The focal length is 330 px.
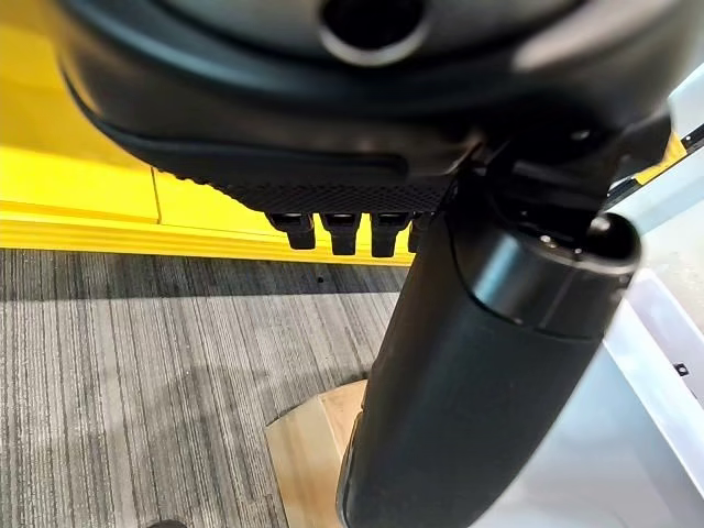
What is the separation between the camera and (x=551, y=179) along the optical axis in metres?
0.062

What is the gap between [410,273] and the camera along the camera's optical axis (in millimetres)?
84

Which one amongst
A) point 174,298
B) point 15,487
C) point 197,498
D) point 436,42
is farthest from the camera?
point 174,298

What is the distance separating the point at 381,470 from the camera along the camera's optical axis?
0.324 feet

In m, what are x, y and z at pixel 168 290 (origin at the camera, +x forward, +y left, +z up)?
(0.550, 0.323, -0.020)

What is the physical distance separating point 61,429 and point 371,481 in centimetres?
47.5

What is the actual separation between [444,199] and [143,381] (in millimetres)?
532

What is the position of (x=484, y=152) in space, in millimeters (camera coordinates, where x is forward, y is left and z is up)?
(62, -22, 24)

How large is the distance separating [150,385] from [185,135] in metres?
0.514

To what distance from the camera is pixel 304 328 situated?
65.2cm

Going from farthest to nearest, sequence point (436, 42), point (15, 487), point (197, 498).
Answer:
1. point (197, 498)
2. point (15, 487)
3. point (436, 42)

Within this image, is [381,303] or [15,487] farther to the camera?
[381,303]

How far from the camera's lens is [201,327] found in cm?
54.6

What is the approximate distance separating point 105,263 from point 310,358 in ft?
1.191

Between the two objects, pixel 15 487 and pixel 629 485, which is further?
pixel 15 487

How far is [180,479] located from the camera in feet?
1.409

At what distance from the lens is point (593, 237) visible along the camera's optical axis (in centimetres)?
6.7

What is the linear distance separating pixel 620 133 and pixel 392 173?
41 millimetres

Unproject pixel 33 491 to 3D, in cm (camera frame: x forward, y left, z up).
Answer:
(35.0, 35.8, -23.0)

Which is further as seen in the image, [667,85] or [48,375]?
[48,375]

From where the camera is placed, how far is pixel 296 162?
6.8 centimetres

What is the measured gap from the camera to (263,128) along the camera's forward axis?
60 millimetres

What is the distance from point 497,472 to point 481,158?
0.080m
